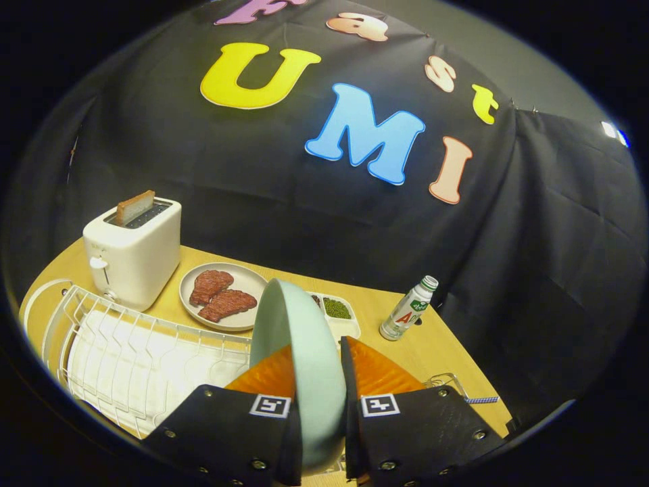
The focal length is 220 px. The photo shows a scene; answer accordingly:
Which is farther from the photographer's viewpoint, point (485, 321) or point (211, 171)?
point (485, 321)

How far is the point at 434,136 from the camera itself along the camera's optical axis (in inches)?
25.53

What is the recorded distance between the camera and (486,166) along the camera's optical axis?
75.3 cm

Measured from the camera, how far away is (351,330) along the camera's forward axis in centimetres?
43.3

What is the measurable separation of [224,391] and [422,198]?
2.704 feet

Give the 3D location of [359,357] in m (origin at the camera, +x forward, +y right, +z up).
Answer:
(0.105, 0.019, -0.071)

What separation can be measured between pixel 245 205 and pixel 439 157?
0.703m

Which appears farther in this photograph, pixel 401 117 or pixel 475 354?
pixel 475 354

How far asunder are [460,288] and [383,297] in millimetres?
502

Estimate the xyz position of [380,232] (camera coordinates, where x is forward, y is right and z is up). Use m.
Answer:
(0.746, 0.194, 0.045)

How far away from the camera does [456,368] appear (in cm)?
38.9

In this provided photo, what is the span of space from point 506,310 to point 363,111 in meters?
1.009

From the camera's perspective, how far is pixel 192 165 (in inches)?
19.91

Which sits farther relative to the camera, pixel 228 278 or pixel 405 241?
pixel 405 241

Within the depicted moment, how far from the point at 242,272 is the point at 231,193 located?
263mm

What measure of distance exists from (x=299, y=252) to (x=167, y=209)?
43.4 cm

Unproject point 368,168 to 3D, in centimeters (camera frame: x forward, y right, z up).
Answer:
(64.3, 13.6, 27.0)

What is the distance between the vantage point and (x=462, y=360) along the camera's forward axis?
423mm

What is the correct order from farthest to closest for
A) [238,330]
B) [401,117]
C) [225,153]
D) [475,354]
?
1. [475,354]
2. [401,117]
3. [225,153]
4. [238,330]

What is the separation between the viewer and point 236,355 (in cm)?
28.4

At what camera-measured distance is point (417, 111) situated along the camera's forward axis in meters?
0.594

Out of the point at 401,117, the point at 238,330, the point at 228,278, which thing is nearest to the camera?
the point at 238,330

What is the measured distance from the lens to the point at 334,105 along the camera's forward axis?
1.754ft
